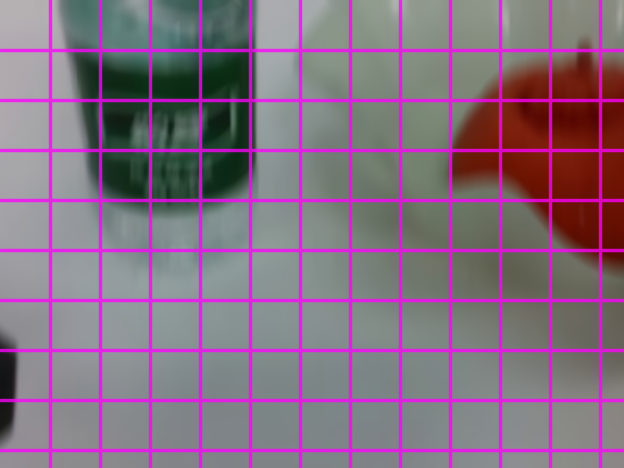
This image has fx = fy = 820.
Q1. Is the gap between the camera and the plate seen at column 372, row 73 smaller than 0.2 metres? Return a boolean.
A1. False

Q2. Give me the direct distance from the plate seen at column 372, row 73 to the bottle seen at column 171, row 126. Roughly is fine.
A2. Best guess: 0.12 metres.

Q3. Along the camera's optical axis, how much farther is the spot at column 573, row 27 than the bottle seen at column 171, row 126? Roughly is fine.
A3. The gap is 0.13 metres.

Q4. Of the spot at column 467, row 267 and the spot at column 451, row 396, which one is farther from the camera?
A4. That would be the spot at column 467, row 267.

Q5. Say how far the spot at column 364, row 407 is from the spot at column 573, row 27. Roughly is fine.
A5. That's roughly 0.23 metres.

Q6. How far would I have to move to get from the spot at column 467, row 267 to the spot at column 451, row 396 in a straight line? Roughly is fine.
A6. Approximately 0.06 metres.

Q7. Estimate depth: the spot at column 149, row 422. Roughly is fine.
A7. Close to 0.24 metres.

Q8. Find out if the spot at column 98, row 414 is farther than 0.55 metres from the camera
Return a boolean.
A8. False

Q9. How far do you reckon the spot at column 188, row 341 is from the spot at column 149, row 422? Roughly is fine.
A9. Close to 0.03 metres.

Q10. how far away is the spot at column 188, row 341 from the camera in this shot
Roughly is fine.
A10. 0.27 metres from the camera.

